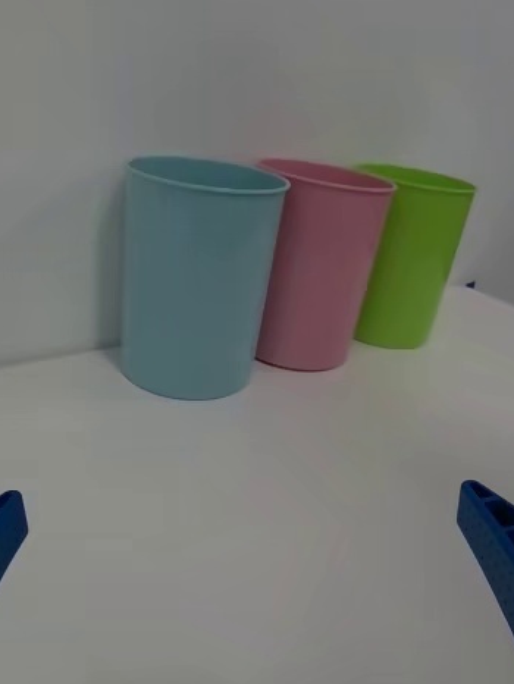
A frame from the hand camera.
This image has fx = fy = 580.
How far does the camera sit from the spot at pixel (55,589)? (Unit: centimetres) 37.5 cm, roughly.
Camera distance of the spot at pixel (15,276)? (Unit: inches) I'd estimate 22.9 in.
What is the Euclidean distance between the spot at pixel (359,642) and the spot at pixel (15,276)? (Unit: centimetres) About 45.7 cm, straight-line.
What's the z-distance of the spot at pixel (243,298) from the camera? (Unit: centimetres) I'd estimate 57.9 cm.
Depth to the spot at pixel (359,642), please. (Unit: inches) 14.6 in, roughly.
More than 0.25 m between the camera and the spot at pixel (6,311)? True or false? True
